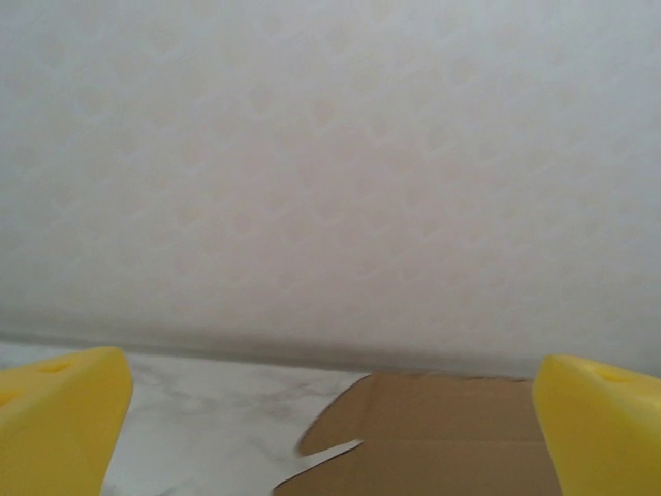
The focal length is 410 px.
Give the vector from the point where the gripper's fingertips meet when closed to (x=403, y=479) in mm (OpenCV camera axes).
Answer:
(43, 110, 144)

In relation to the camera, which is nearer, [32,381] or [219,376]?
[32,381]

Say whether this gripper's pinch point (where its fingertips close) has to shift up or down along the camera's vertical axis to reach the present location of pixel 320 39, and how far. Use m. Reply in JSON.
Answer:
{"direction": "up", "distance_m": 0.225}

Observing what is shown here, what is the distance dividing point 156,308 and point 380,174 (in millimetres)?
330

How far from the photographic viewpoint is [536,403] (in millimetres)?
95

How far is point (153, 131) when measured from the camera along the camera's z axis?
40.8 centimetres

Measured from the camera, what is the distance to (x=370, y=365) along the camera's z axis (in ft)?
1.963

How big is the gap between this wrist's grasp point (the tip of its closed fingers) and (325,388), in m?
0.466

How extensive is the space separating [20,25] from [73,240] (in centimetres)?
21.6

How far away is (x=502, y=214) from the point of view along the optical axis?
50.2 centimetres

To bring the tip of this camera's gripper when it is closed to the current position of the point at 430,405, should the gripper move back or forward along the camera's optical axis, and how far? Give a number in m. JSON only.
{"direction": "forward", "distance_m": 0.130}

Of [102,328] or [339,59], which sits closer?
[339,59]

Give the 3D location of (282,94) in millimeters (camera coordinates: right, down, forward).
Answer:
(-47, -151, 402)

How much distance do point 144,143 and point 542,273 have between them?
0.529 m

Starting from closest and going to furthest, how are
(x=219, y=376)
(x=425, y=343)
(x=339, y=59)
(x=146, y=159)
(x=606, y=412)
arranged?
1. (x=606, y=412)
2. (x=339, y=59)
3. (x=146, y=159)
4. (x=219, y=376)
5. (x=425, y=343)

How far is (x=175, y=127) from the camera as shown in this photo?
0.408m

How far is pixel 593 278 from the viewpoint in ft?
1.895

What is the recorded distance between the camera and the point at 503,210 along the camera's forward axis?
1.636 feet

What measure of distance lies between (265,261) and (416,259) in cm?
19.3

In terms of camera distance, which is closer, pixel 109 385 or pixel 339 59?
pixel 109 385

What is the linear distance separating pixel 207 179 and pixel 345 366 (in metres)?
0.324

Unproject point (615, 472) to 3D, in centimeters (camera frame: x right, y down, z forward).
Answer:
(5.0, 3.9, 6.9)

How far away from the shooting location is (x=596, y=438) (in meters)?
0.074

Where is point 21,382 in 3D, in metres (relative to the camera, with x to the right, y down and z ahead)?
(-0.056, 0.025, 0.073)

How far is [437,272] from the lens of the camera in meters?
0.537

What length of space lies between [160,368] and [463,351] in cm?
43.5

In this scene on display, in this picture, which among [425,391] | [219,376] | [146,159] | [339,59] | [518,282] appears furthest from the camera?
[518,282]
